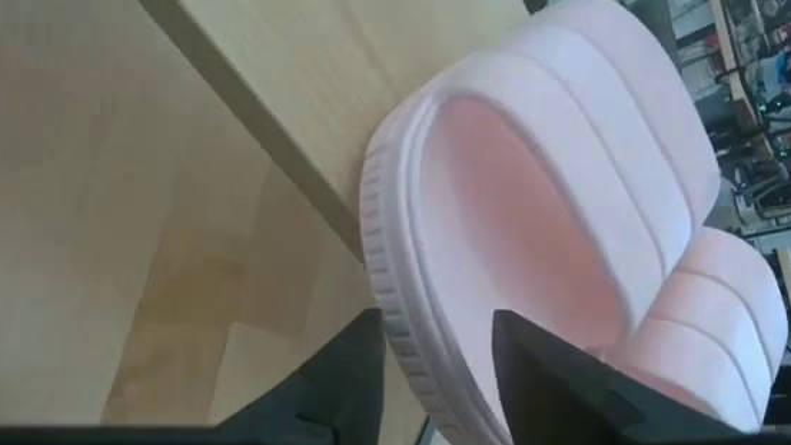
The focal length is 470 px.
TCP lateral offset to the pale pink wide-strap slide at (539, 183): Right by 1.4 inches
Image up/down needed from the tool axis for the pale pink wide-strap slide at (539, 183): Up
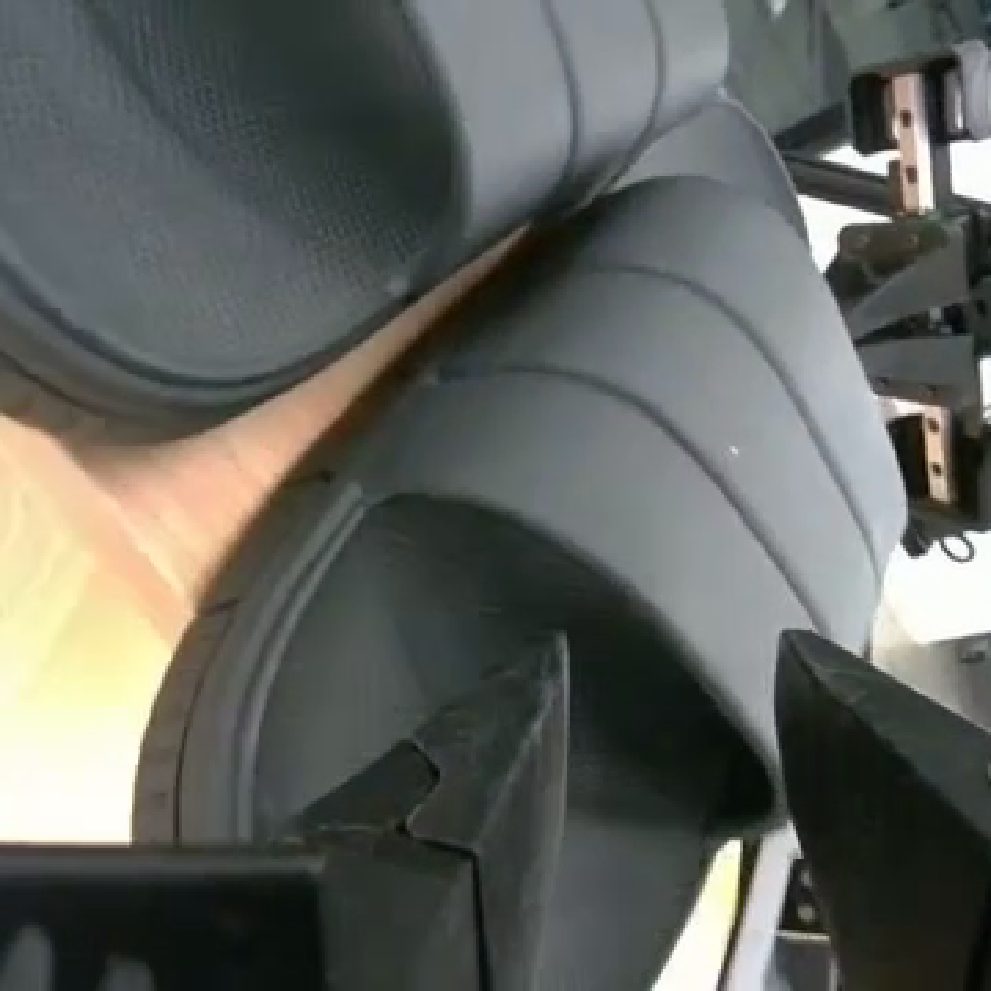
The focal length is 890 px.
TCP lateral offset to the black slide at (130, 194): Left by 2.3 inches
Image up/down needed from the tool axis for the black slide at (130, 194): Up
